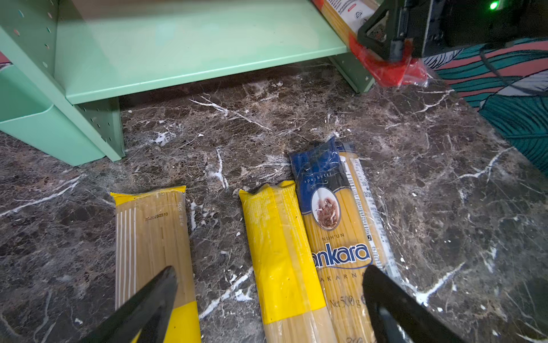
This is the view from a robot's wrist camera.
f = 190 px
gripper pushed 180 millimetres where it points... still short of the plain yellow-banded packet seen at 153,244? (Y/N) N
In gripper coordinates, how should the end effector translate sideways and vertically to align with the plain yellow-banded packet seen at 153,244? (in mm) Left: 136 millimetres / down: 95 millimetres
